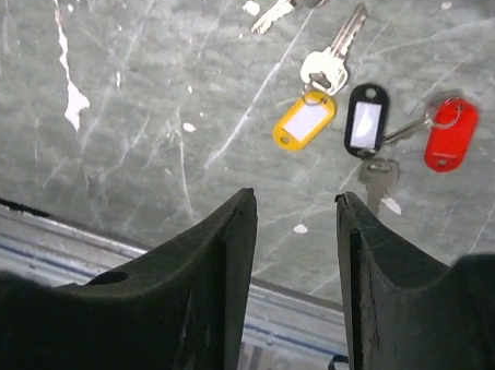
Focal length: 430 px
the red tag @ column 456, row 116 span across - 2.3 cm
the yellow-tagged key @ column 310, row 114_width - 2.2 cm
